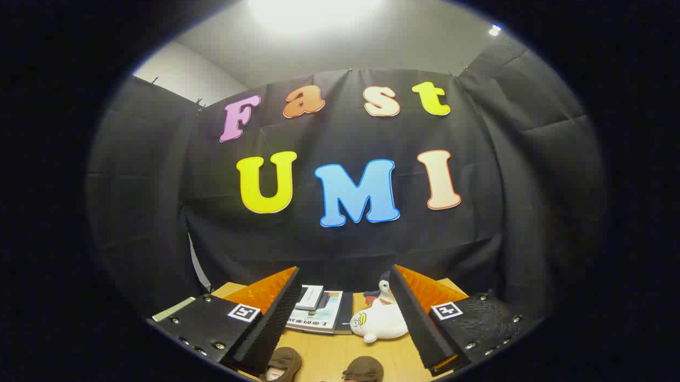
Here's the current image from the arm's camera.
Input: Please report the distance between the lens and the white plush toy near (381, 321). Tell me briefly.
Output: Close to 328 mm.
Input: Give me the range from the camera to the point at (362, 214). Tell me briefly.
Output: About 728 mm.
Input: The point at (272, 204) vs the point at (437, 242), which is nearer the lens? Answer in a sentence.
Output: The point at (437, 242) is in front.
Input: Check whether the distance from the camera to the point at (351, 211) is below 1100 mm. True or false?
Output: true
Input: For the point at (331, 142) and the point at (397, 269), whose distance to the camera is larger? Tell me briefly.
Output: The point at (331, 142), by depth.
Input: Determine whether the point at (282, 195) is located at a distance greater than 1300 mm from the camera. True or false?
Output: false
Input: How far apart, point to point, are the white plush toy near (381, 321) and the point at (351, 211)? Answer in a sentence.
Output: They're about 498 mm apart.
